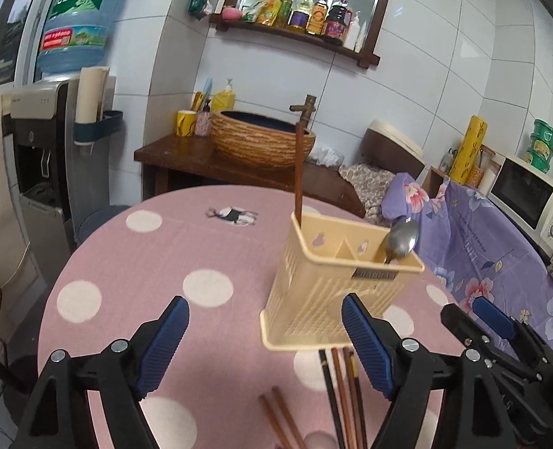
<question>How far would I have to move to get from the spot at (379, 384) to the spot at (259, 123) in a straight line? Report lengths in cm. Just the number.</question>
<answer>101.8</answer>
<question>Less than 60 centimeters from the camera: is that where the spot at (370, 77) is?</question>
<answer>No.</answer>
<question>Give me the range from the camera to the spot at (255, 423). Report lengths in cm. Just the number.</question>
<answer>17.7</answer>
